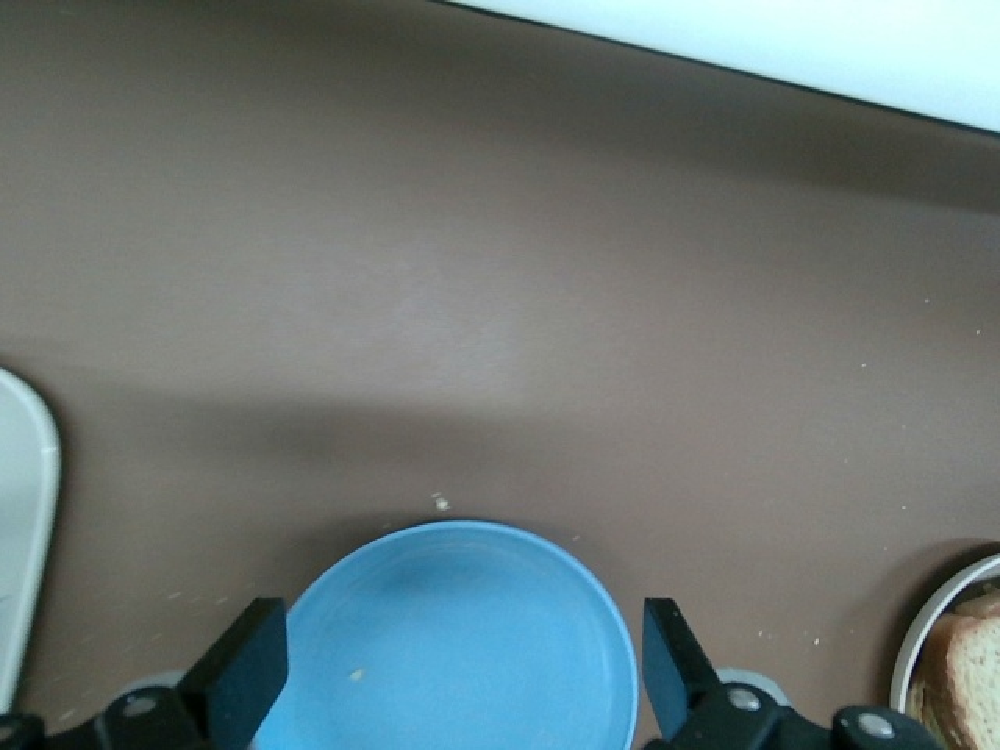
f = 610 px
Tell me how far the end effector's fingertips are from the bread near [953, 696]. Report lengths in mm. 346 millimeters
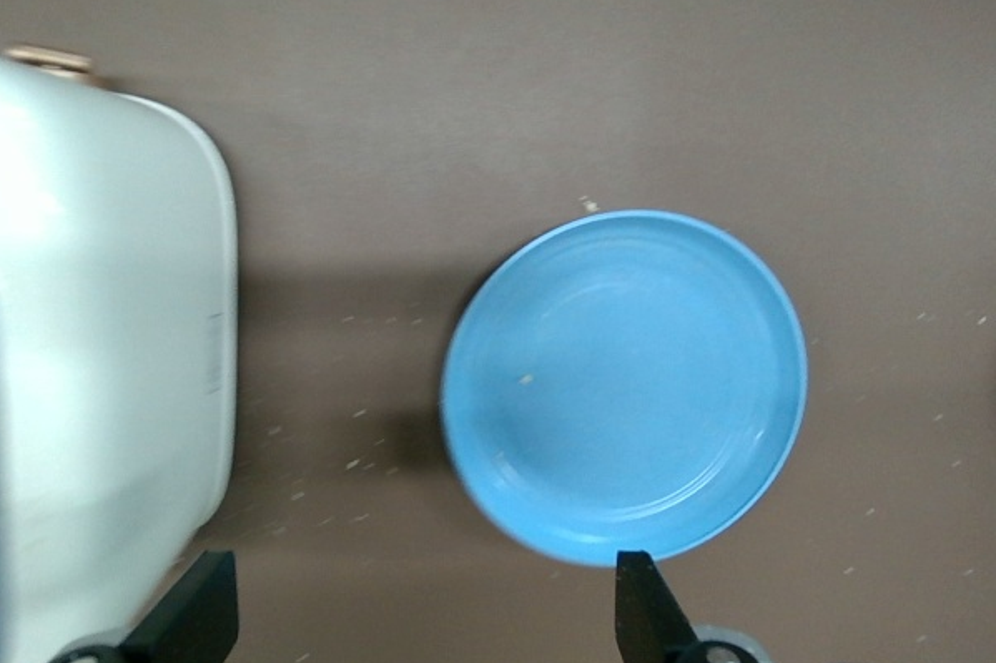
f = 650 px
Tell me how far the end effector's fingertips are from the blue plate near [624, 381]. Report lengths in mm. 224 millimeters
